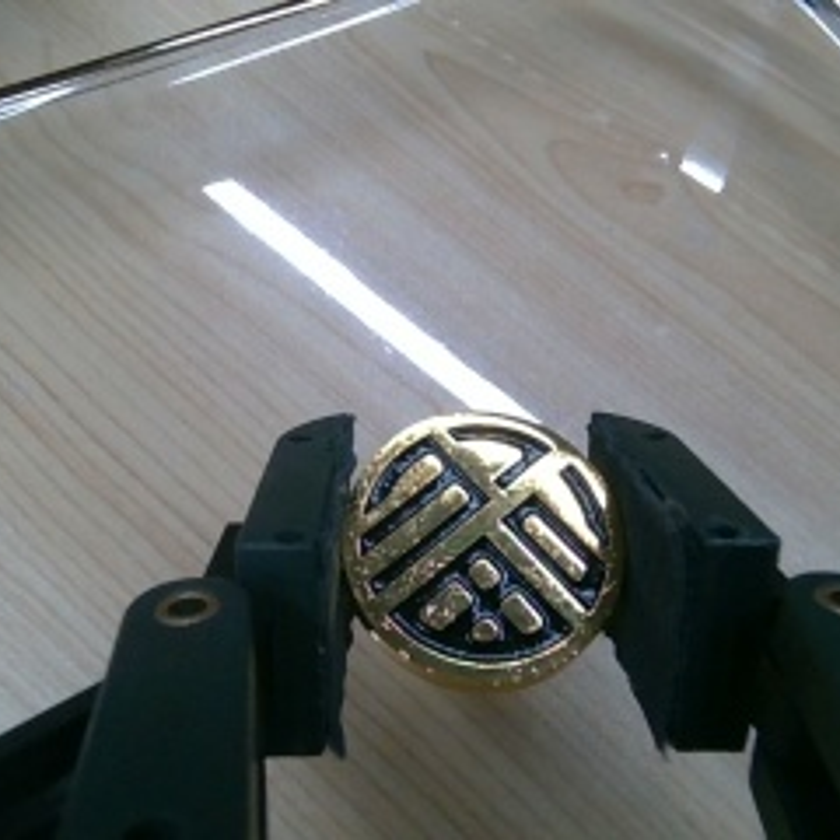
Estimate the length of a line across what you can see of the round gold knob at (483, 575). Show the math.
True size ≈ 3.1 cm
Edge pixels: (483, 414), (483, 684)
Size in pixels = 684 - 414 = 270 px
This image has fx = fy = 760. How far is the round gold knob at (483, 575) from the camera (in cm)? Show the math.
Distance = focal length × true size / size in pixels = 760 × 3.1 / 270 = 8.7 cm
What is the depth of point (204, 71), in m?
0.181
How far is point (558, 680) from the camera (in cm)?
12.8
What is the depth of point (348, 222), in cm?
16.4
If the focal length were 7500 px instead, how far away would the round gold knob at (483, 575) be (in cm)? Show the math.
Distance = focal length × true size / size in pixels = 7500 × 3.1 / 270 = 86.1 cm
